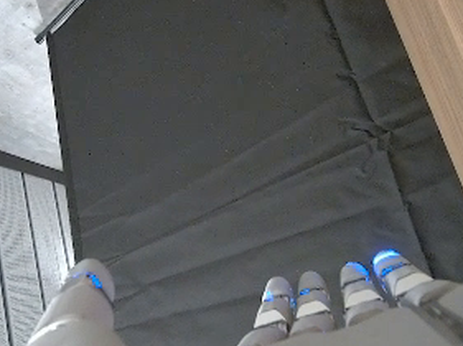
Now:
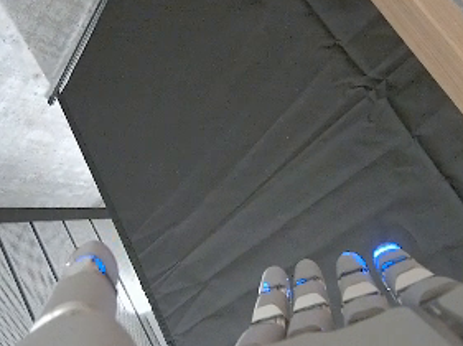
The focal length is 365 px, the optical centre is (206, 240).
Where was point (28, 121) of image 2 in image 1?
[8, 51]
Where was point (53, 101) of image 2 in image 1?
[41, 40]
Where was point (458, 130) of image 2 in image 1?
[453, 211]
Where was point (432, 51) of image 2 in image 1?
[455, 110]
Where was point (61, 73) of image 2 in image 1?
[58, 13]
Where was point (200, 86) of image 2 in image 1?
[197, 74]
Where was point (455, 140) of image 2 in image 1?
[447, 221]
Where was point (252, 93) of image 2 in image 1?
[250, 99]
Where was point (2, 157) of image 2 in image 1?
out of view
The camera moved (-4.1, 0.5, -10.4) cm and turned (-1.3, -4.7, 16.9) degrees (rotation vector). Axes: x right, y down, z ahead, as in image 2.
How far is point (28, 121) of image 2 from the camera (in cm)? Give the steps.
In image 1: (8, 51)
Lens distortion: small, but non-square pixels can throw off triangulation
Depth by eye: about 142.4 cm
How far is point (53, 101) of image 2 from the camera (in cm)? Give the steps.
In image 1: (41, 40)
Lens distortion: small, but non-square pixels can throw off triangulation
Depth by eye: about 137.7 cm
